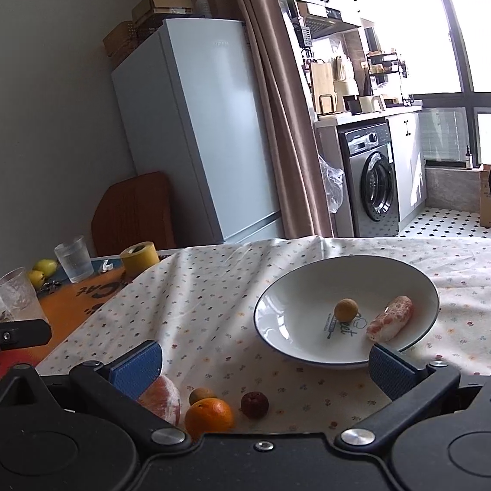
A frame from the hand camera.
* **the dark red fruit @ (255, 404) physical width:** 26 mm
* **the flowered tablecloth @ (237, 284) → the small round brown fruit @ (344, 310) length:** 210 mm
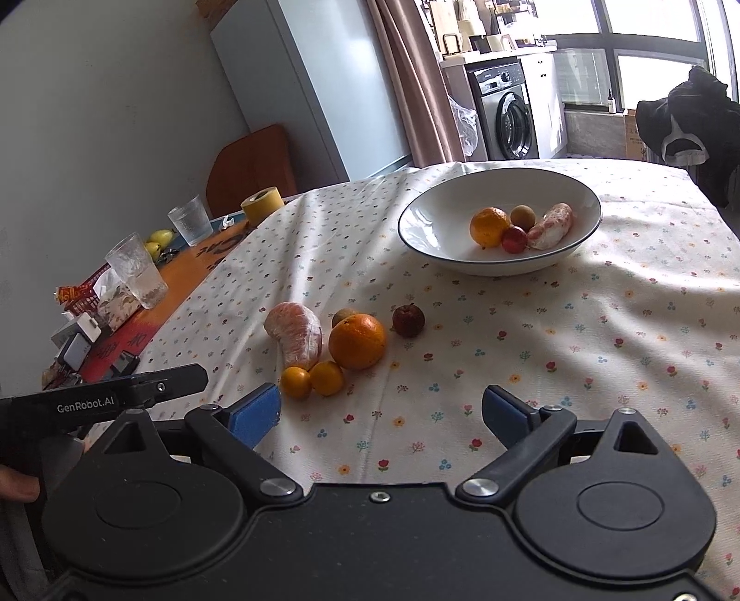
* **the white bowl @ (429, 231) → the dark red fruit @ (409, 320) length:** 135 mm
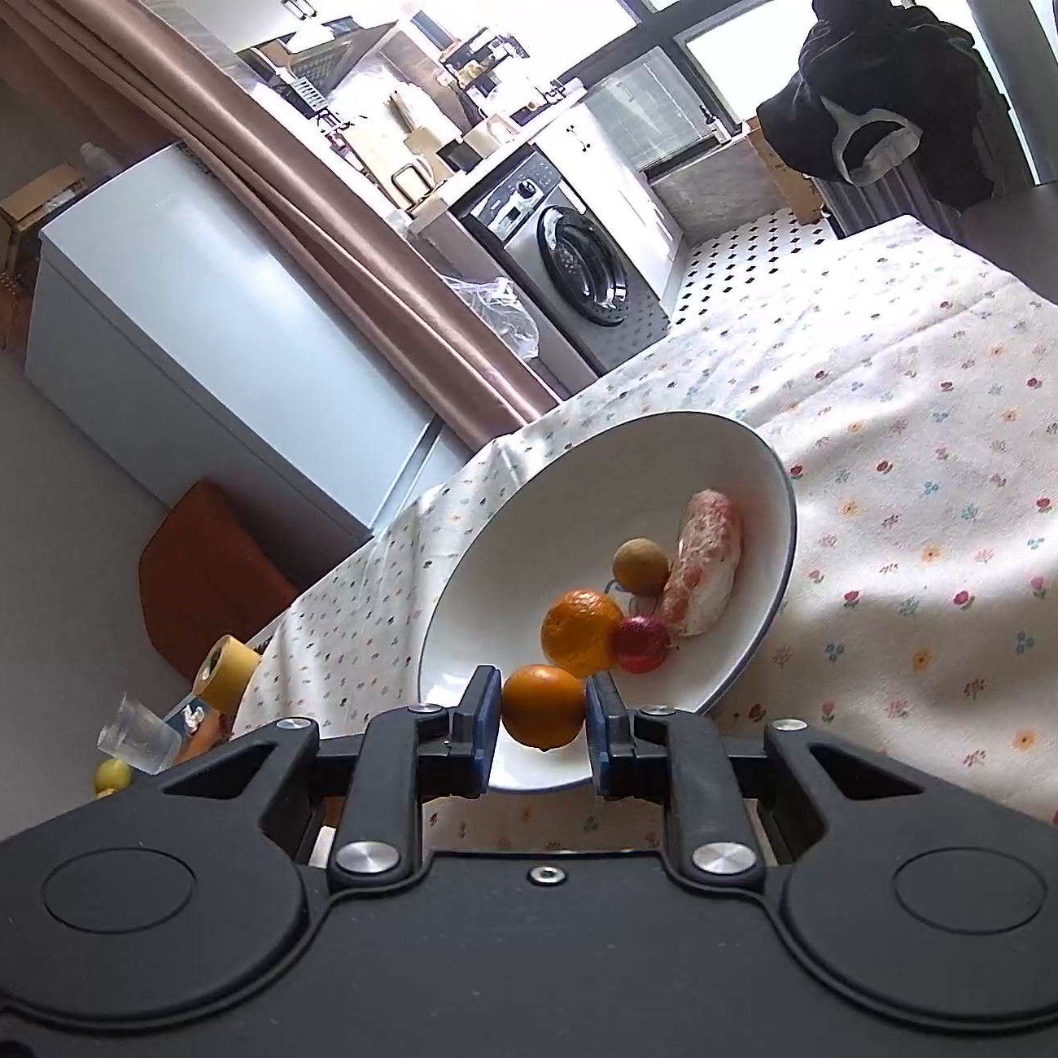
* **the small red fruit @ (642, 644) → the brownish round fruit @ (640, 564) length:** 43 mm
